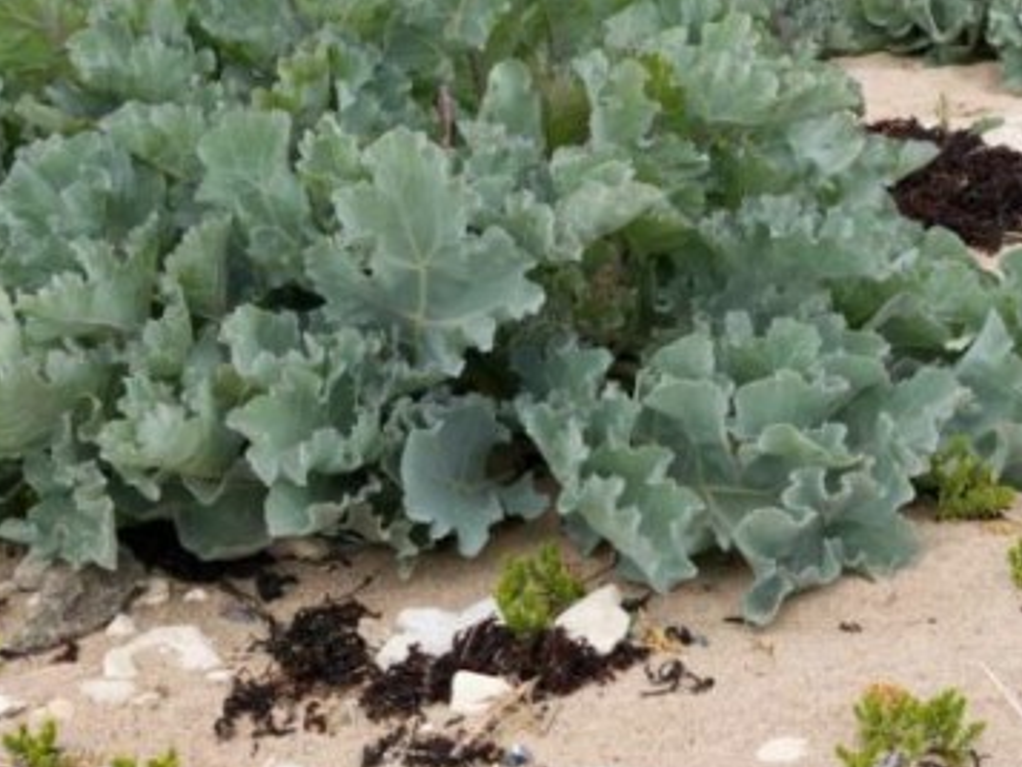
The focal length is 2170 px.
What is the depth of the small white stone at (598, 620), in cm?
343.8
